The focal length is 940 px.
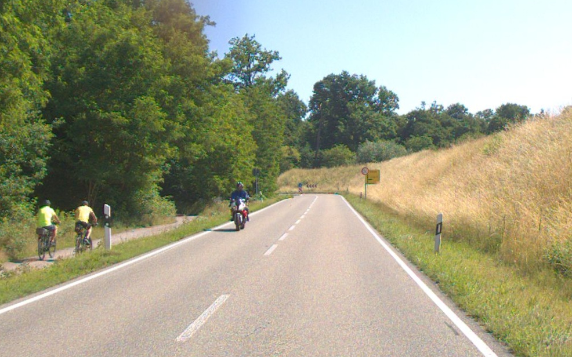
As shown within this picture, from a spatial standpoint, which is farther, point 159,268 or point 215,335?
point 159,268

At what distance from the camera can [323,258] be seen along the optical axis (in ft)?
65.1

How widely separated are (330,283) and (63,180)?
36.9 m

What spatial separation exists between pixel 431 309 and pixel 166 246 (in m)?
13.1

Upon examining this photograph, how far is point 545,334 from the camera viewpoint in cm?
868

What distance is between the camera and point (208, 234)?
2962 centimetres

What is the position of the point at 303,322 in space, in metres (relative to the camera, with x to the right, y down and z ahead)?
(0.20, 1.55, 10.58)

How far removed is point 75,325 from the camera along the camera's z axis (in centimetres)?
1049

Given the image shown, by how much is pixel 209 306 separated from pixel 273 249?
10749 millimetres

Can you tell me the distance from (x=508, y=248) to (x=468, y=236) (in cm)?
571

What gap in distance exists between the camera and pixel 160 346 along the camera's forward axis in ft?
29.4

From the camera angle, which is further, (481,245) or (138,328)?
(481,245)

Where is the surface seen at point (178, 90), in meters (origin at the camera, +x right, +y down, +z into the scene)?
(-5.58, -4.38, 49.22)

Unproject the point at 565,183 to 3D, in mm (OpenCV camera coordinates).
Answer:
(6653, 110, 21931)

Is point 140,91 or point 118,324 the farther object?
point 140,91

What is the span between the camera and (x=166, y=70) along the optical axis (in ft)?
153

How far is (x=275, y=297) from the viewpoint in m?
12.9

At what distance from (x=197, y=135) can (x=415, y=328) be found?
42308mm

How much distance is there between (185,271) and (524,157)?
18.1m

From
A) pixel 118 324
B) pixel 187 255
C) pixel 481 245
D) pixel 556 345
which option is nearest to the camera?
pixel 556 345

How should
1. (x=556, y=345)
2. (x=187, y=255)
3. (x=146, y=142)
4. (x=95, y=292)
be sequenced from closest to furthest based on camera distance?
1. (x=556, y=345)
2. (x=95, y=292)
3. (x=187, y=255)
4. (x=146, y=142)

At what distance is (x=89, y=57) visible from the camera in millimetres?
45999

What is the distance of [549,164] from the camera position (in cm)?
2369
